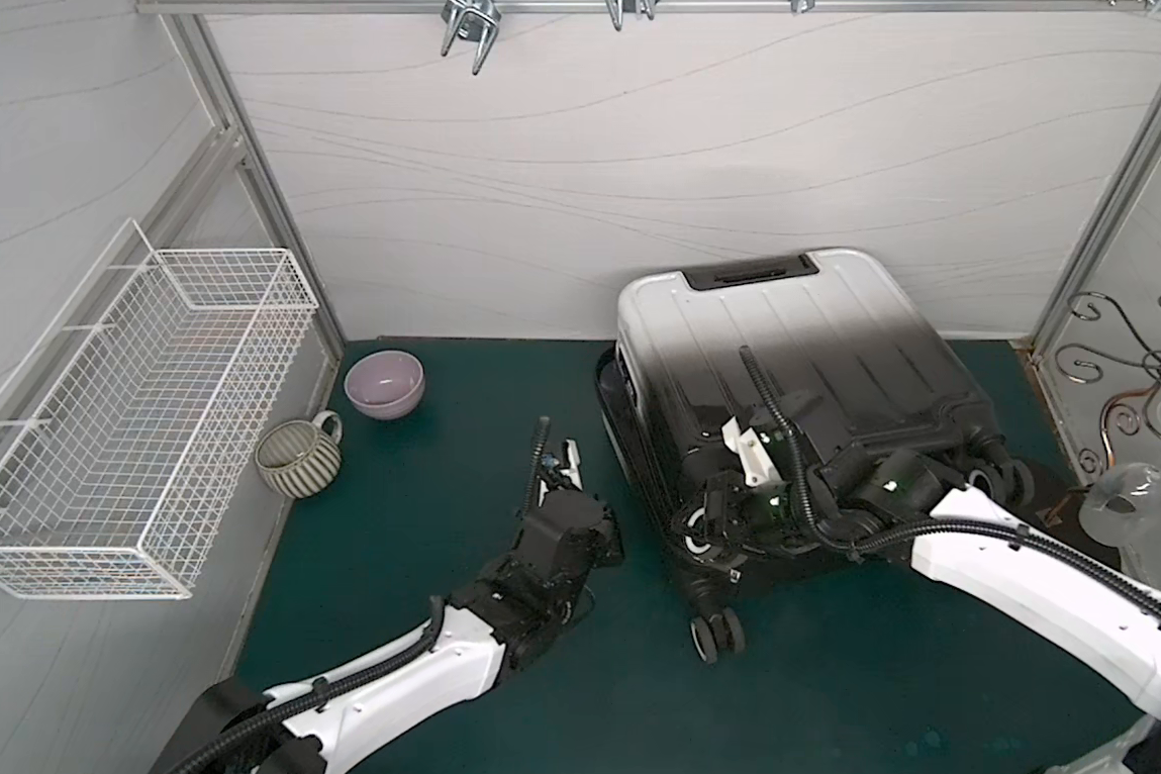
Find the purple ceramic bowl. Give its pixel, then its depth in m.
(382, 384), 1.140 m
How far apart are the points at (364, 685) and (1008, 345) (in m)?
1.15
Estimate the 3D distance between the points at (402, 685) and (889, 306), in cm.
76.0
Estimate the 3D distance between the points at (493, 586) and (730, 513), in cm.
22.3
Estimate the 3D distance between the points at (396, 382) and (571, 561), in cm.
61.0
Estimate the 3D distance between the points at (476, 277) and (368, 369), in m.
0.22
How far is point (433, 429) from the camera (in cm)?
117.2
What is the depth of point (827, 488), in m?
0.59
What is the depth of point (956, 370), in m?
0.90
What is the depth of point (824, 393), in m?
0.87
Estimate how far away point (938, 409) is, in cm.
84.8
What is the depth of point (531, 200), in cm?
106.8
